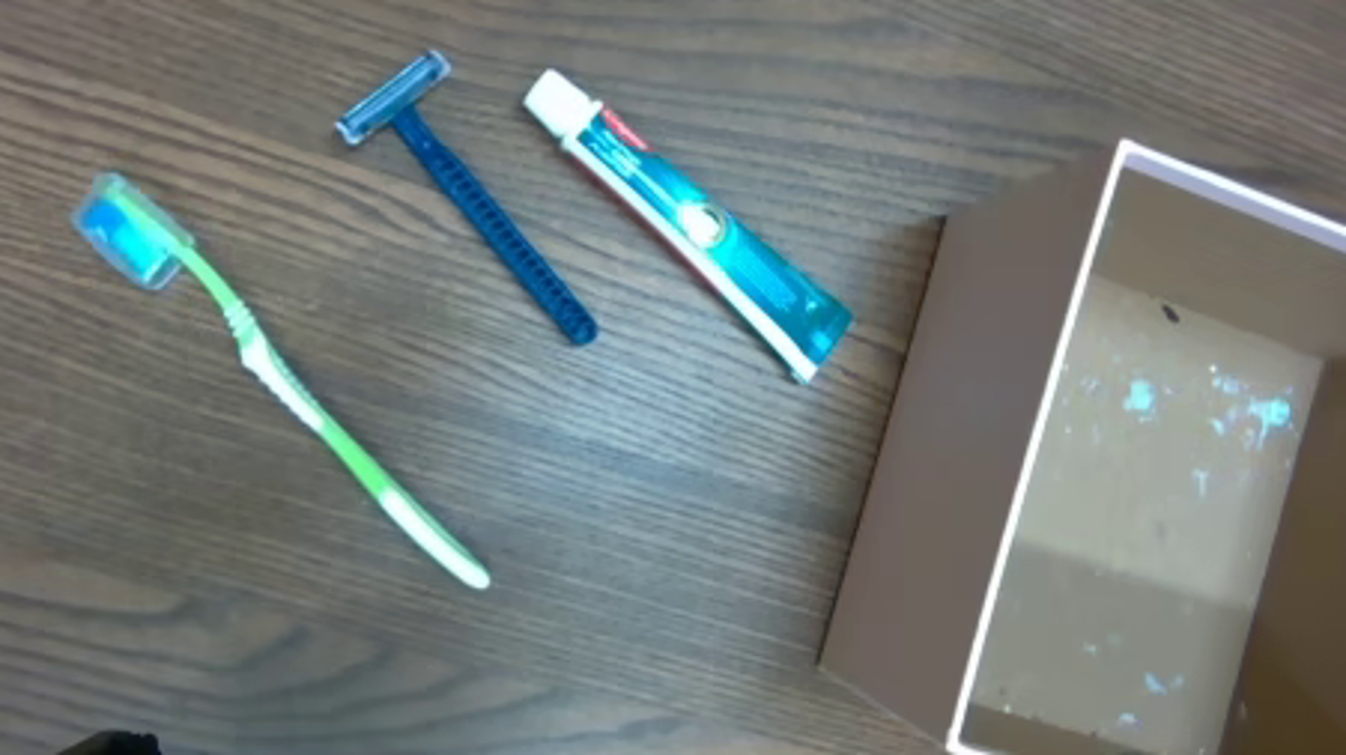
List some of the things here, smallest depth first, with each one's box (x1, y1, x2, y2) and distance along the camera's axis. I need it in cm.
green toothbrush: [75, 173, 489, 591]; 31.8 cm
blue razor: [337, 51, 597, 346]; 32.9 cm
toothpaste tube: [525, 72, 851, 382]; 36.0 cm

